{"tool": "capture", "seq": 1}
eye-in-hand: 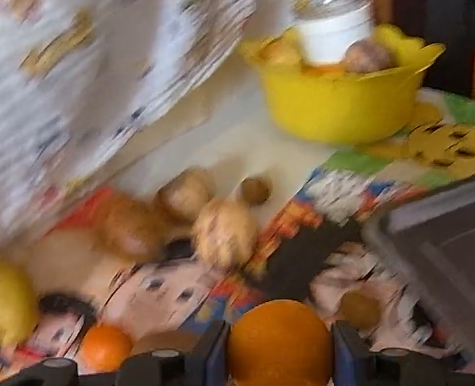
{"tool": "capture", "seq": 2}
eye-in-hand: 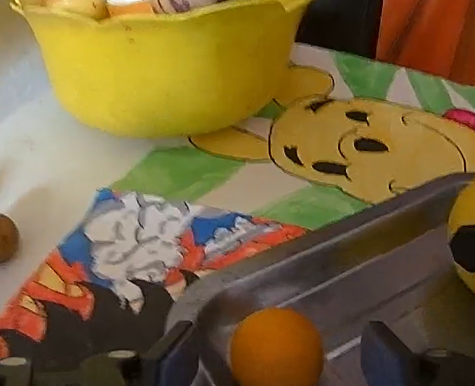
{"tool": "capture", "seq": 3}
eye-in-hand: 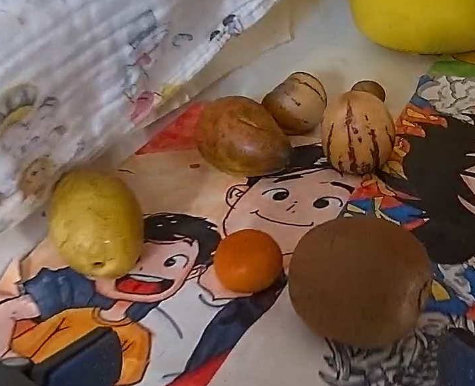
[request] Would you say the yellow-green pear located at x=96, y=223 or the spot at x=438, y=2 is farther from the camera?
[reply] spot at x=438, y=2
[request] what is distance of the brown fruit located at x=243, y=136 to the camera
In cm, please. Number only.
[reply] 31.1
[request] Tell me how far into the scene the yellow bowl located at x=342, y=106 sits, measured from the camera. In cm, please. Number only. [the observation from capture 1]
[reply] 47.9
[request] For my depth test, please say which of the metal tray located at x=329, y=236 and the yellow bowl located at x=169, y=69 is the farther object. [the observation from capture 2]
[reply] yellow bowl
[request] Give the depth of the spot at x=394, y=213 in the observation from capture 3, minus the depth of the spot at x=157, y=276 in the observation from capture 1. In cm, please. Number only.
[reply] -9.7
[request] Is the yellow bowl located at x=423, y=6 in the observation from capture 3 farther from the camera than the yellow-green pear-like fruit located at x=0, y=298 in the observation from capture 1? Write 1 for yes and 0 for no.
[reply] 1
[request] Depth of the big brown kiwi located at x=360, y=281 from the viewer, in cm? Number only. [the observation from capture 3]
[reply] 18.8
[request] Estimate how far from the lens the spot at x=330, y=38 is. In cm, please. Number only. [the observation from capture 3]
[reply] 53.5
